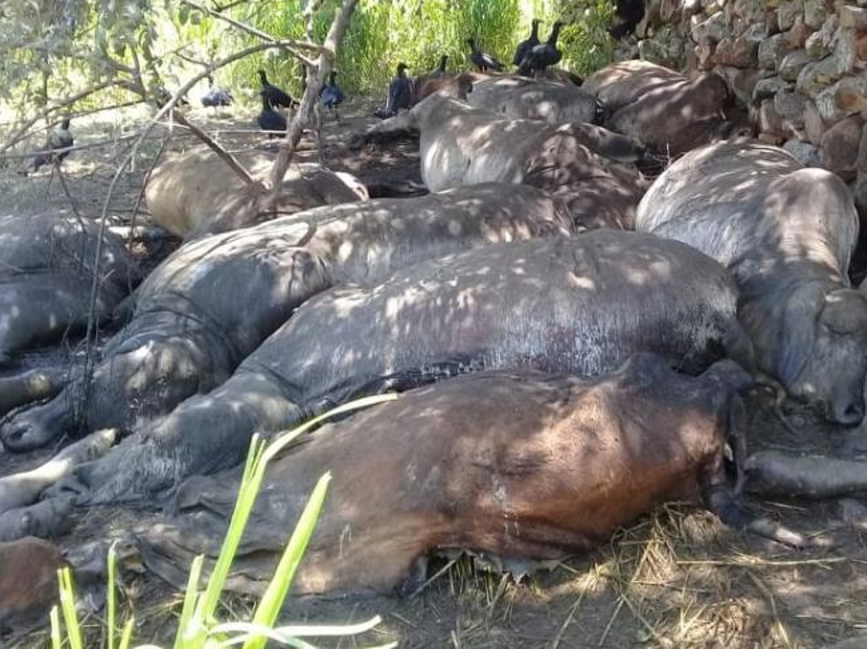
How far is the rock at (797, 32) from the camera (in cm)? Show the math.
Edge pixels: (805, 23), (790, 44)
True size: about 16.9 cm
Size in pixels = sqrt((805 - 790)^2 + (44 - 23)^2) = 26 px
Focal length: about 1080 px
Distance = focal length * true size / size in pixels = 1080 * 16.9 / 26 = 702.0 cm
